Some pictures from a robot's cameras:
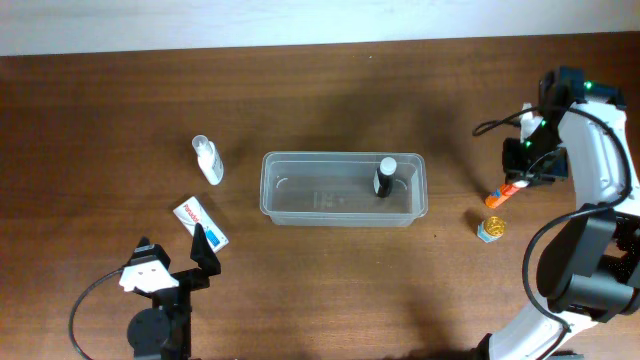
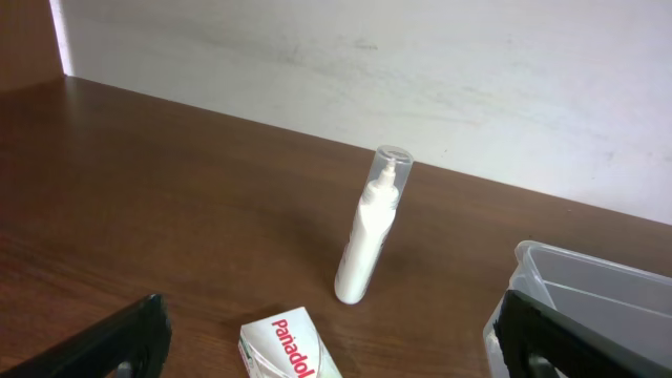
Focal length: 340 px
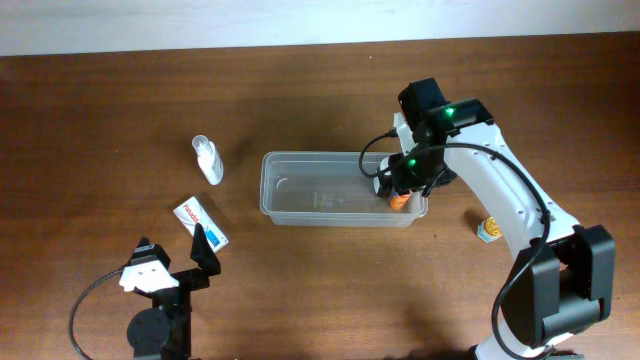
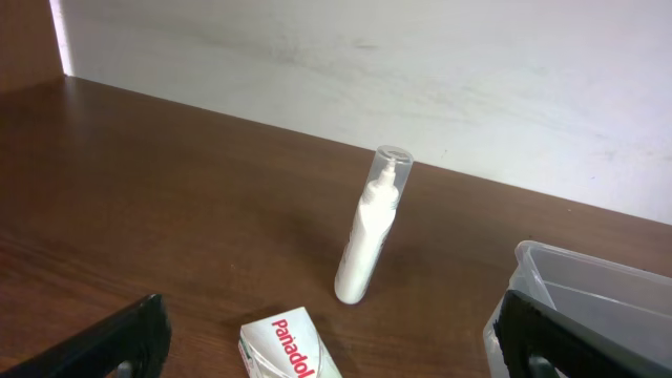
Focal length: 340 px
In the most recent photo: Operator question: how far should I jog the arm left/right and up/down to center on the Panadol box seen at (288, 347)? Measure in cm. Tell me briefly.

3.2 cm to the left and 12.5 cm down, roughly.

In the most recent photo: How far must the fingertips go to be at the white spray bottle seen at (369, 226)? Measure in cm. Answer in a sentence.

I estimate 17.2 cm.

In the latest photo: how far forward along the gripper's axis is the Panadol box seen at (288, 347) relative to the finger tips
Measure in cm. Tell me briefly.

8.9 cm along the approach axis.

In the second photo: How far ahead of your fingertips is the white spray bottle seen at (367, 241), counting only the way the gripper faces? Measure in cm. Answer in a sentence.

It's 15.5 cm.

